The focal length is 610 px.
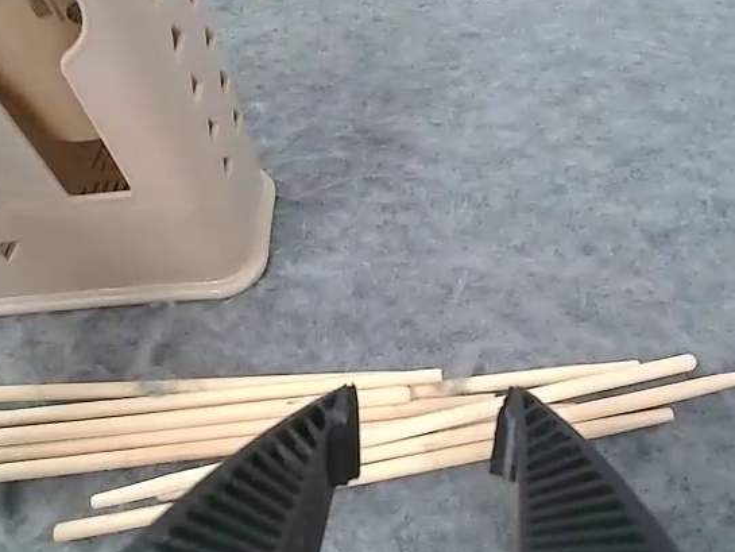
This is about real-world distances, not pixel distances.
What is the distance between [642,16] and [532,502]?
26.2 cm

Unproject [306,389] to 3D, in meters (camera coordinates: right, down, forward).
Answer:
(-0.020, 0.037, 0.201)

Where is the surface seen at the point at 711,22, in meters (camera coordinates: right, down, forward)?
(0.154, -0.113, 0.272)

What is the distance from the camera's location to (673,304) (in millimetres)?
199

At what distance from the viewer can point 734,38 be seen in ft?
0.867

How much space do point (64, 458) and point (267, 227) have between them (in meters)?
0.106

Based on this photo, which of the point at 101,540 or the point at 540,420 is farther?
the point at 101,540

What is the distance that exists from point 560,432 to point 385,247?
0.422 ft

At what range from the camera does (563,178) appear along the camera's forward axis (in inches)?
9.19

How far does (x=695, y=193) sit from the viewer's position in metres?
0.221

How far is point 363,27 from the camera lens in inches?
11.94

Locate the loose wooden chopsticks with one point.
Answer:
[367, 417]

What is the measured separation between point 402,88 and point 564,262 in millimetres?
113

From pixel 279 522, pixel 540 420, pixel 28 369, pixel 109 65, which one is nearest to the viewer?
pixel 279 522

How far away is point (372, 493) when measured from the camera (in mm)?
180

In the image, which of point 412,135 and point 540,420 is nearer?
point 540,420

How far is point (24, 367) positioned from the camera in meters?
0.226

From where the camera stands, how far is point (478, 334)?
20.4 cm
